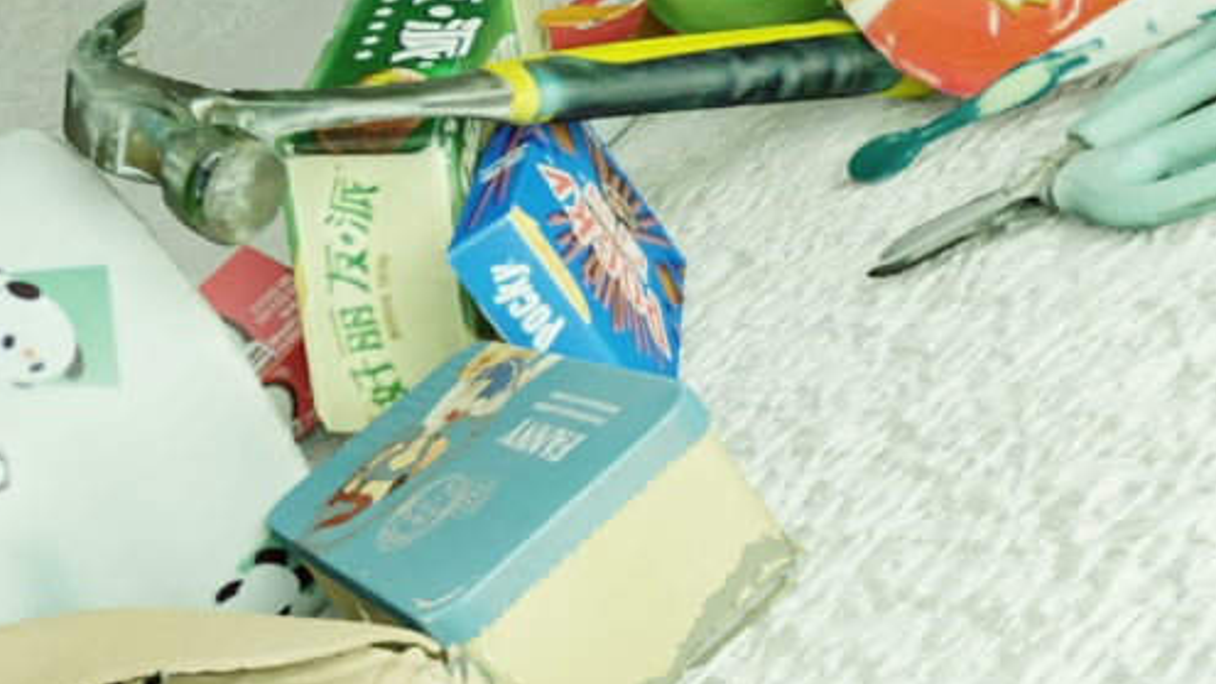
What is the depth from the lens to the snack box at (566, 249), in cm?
72.1
